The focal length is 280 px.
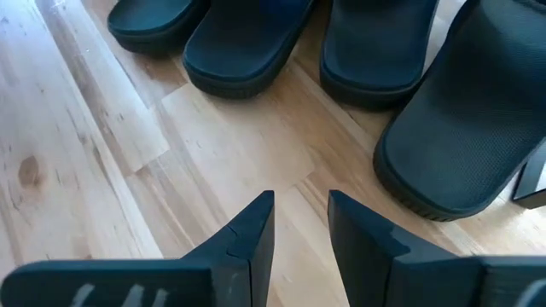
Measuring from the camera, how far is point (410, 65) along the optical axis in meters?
0.206

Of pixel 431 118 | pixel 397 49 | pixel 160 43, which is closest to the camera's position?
pixel 431 118

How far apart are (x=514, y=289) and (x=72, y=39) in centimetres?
37.6

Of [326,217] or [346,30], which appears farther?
[346,30]

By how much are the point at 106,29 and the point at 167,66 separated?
0.095 m

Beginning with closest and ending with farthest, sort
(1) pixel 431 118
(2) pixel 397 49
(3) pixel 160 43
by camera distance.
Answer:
(1) pixel 431 118 → (2) pixel 397 49 → (3) pixel 160 43

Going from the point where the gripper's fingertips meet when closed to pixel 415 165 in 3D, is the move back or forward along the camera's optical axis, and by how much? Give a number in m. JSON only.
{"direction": "forward", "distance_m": 0.066}

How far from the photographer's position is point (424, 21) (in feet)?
0.730

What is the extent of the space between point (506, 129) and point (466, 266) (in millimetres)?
188

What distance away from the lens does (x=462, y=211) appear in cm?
16.3

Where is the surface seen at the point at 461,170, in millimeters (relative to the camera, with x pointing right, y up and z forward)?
(113, -10, 171)

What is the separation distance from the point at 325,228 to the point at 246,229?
0.424 ft

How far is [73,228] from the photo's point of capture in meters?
0.205

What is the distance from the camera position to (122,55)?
270 millimetres

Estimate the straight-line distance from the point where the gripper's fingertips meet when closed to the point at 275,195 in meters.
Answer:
0.095

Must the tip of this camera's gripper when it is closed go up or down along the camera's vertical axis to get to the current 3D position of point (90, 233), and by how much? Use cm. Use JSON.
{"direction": "down", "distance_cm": 3.9}

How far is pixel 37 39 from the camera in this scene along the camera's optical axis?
0.291m

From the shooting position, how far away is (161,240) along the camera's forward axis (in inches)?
7.73

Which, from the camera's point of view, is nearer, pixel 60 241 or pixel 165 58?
pixel 60 241

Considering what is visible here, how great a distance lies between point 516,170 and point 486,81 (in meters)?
0.066

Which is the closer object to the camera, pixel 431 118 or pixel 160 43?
pixel 431 118

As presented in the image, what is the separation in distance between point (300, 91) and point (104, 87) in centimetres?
18.3

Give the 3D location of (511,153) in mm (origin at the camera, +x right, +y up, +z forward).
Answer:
(145, 1, 171)

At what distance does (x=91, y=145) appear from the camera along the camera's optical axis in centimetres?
23.3

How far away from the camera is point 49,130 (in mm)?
243

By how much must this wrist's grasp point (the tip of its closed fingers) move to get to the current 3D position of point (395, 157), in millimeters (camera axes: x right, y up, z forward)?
(64, 17, 69)

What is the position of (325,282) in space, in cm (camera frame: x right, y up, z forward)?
(3.0, -8.2, 17.7)
